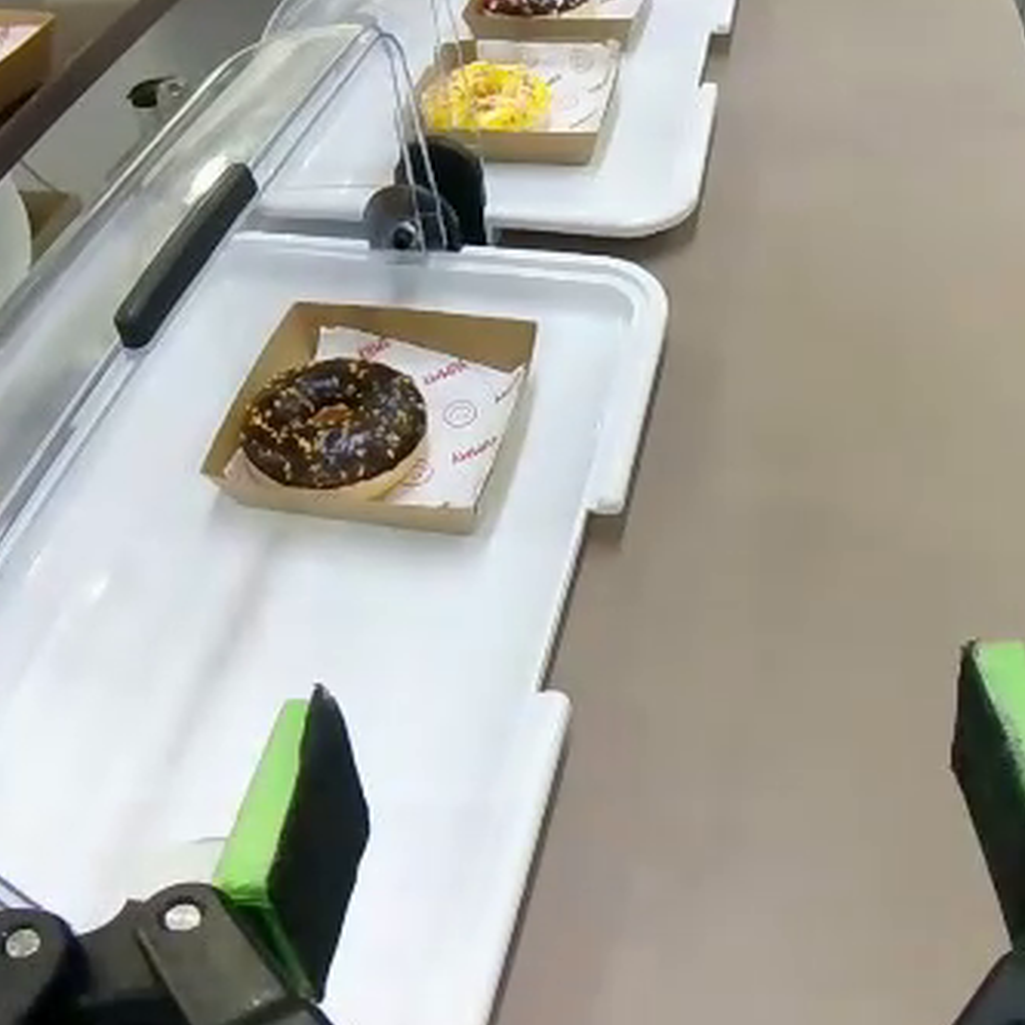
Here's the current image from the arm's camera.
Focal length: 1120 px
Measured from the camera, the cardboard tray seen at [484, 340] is 58.9cm away.
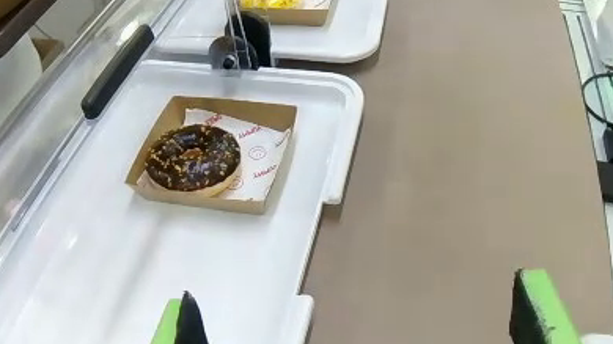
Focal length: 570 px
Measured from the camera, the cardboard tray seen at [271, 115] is 58.8cm away.
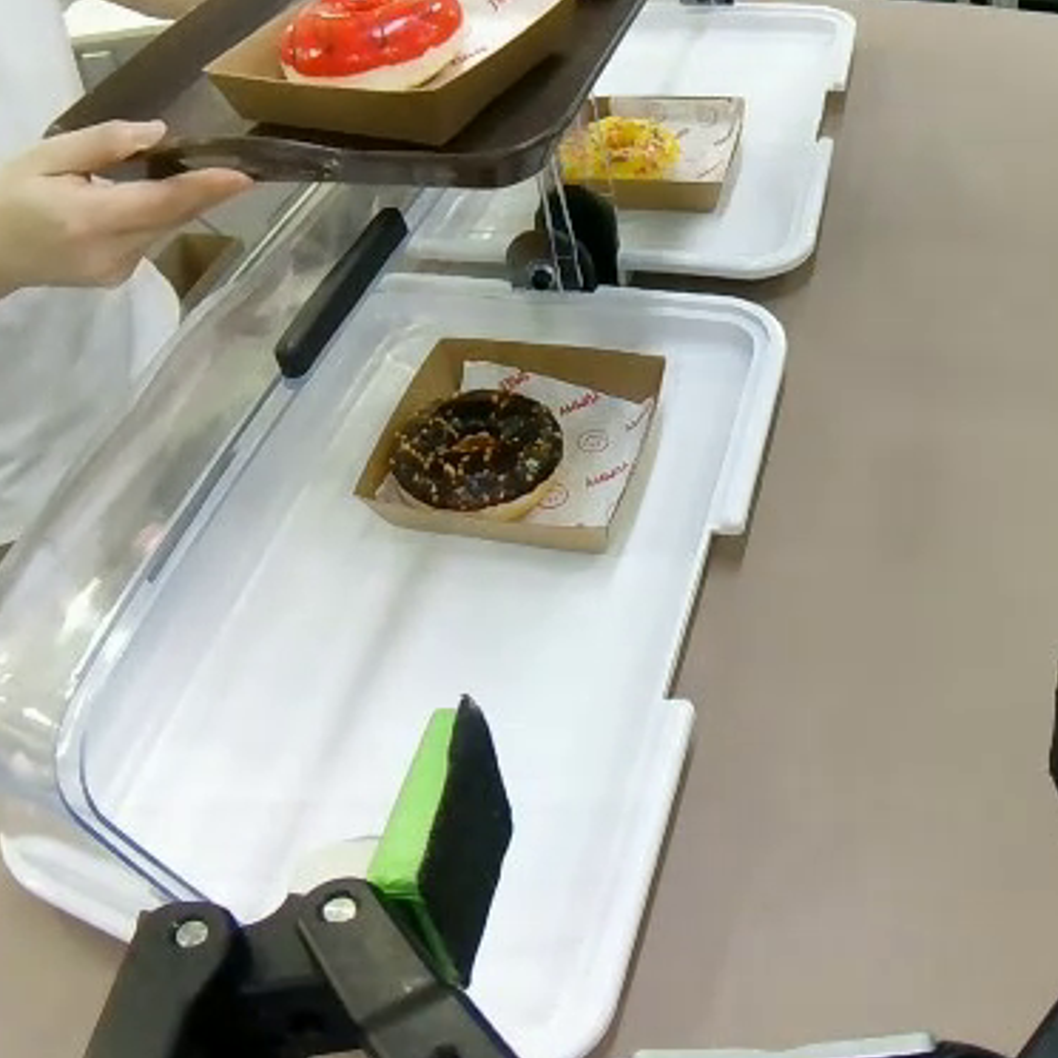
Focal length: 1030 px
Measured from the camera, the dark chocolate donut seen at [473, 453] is 53.7cm away.
